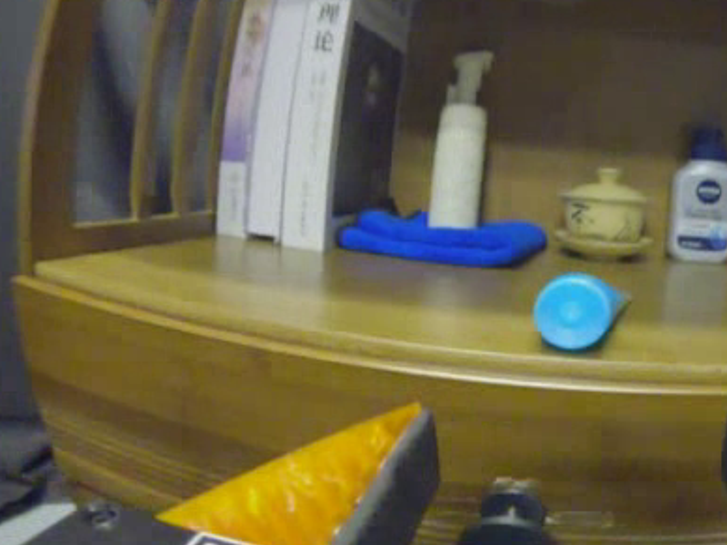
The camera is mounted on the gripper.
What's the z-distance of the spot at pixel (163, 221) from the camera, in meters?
0.426 metres

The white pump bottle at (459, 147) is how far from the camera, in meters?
0.520 metres

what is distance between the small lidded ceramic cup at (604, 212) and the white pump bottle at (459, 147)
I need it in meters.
0.145 metres

